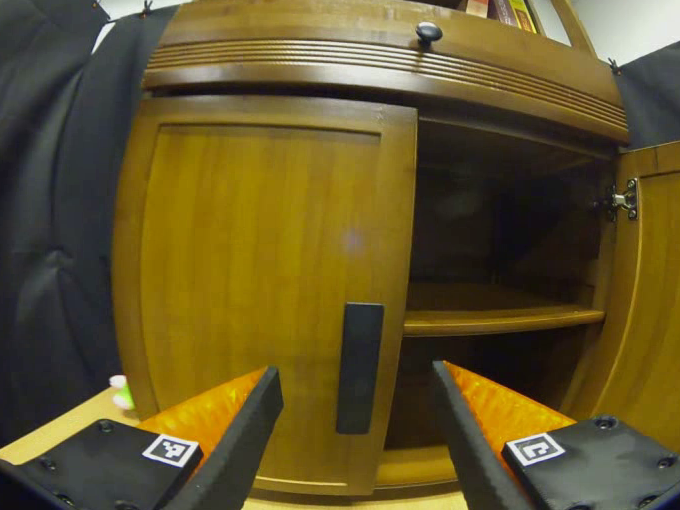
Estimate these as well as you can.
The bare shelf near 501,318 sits 12 in from the camera.
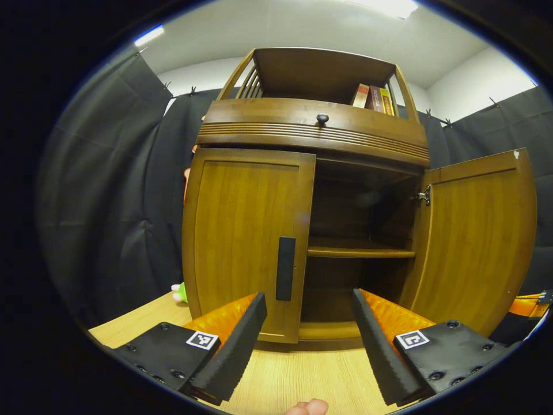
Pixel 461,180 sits 8 in from the camera.
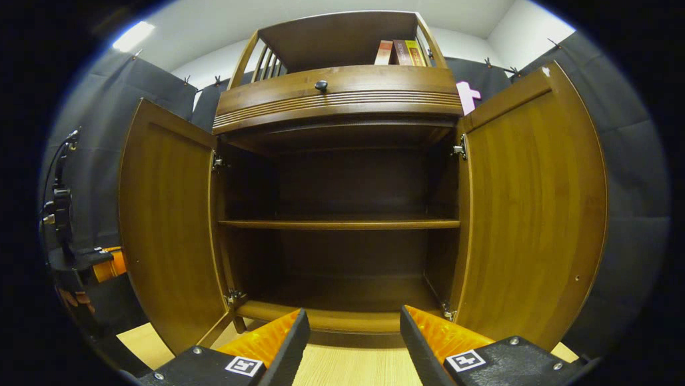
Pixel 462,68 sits 35 in from the camera.
